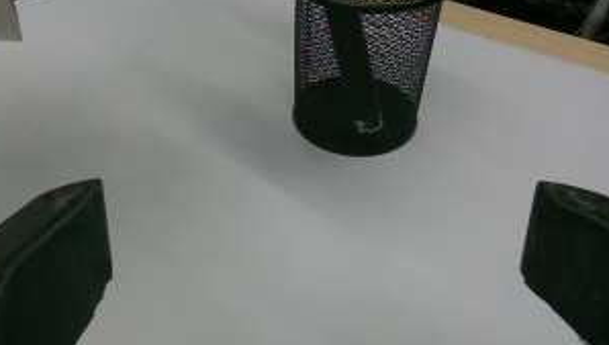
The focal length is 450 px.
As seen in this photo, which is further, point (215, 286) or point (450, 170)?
point (450, 170)

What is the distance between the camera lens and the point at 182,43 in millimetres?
375

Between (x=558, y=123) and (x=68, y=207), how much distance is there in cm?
31.3

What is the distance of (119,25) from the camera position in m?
0.398

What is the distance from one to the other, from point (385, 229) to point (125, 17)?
0.326 meters

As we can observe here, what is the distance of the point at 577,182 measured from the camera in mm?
263

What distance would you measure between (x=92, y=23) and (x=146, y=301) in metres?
0.306

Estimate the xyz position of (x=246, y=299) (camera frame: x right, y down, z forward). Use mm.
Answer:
(-27, 59, 206)

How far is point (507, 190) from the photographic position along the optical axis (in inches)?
10.16

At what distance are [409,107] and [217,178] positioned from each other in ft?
0.398

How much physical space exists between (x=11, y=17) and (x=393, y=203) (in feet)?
0.686

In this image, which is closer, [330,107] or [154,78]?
[330,107]

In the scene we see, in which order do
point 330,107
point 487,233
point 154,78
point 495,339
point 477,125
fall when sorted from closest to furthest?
1. point 495,339
2. point 487,233
3. point 330,107
4. point 477,125
5. point 154,78

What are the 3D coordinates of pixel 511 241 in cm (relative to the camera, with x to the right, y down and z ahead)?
(10.5, 3.5, 23.2)

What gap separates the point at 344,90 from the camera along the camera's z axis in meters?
0.246

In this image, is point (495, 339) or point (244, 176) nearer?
point (495, 339)

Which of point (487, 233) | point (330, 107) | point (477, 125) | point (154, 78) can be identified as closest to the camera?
point (487, 233)

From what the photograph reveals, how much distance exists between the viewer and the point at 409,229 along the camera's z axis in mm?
237

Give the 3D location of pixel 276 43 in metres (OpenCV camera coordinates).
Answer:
(-0.024, -0.110, 0.377)

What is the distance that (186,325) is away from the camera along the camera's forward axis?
195 millimetres

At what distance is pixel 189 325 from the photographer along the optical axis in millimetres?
195

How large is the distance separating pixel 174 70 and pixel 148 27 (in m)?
0.084

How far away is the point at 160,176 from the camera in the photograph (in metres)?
0.262
